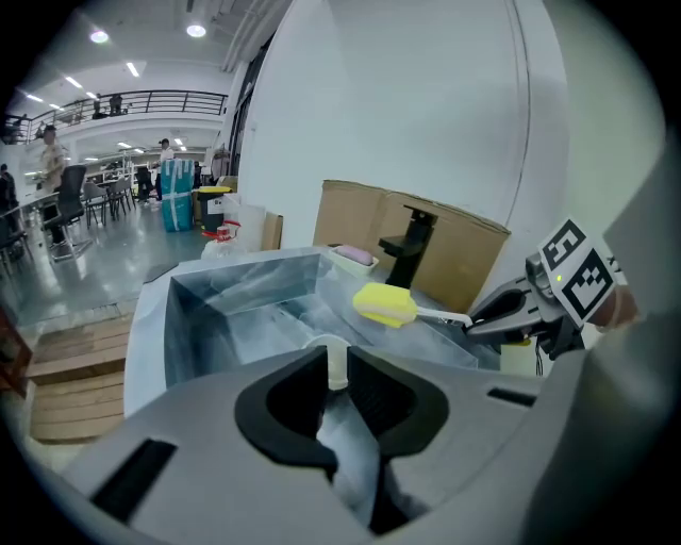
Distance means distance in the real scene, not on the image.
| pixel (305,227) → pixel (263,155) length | 94.8 cm |
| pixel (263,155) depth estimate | 110.6 cm |
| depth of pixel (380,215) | 44.8 cm |
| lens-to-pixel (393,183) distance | 42.1 cm |
